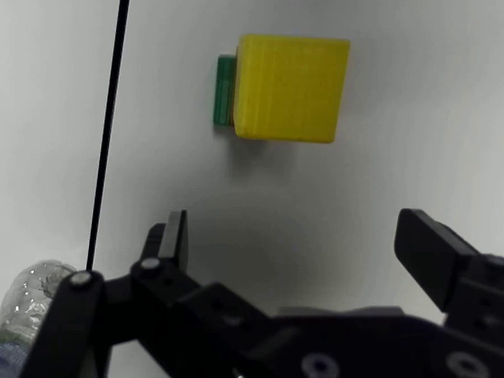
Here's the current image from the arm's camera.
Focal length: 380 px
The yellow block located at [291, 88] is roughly 5.0 cm across.
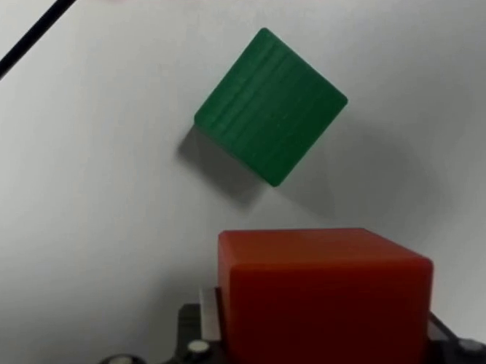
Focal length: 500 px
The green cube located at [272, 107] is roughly 4.9 cm across.
